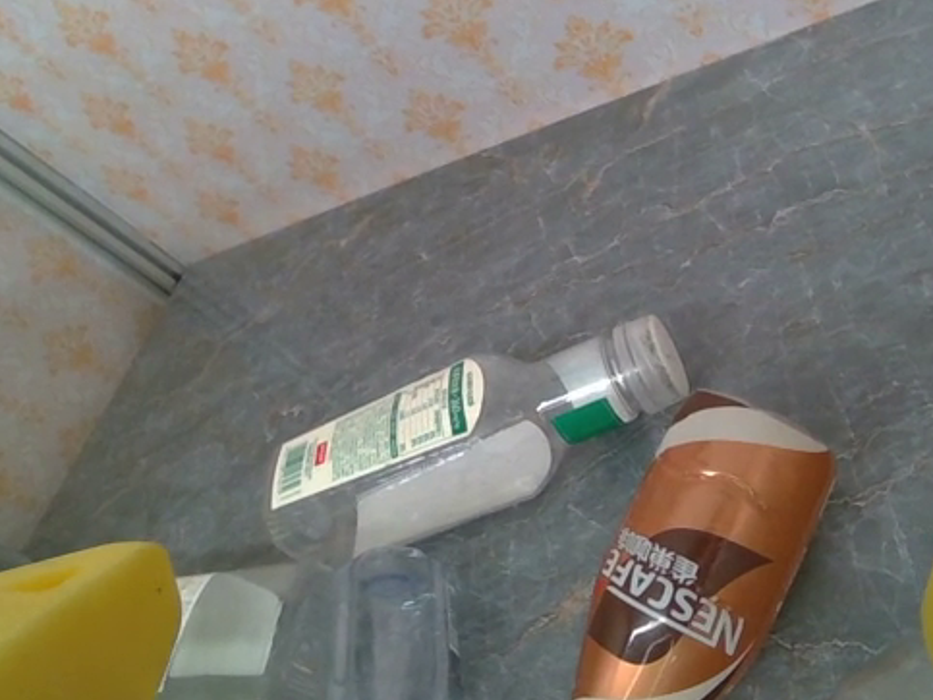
Q1. Should a planner that only sees the right half of the picture be able to grasp the orange-brown bottle at [706, 554]?
A: no
B: yes
A1. B

Q2. Hit the orange-brown bottle at [706, 554] sideways toward the farthest side edge of the frame. Which way is that, right or left?
A: right
B: left
A2. B

Q3. After a quarter turn clockwise of the image, which of the orange-brown bottle at [706, 554] or the white-green bottle at [470, 437] lies closer to the right edge?
A: the orange-brown bottle
B: the white-green bottle
A3. B

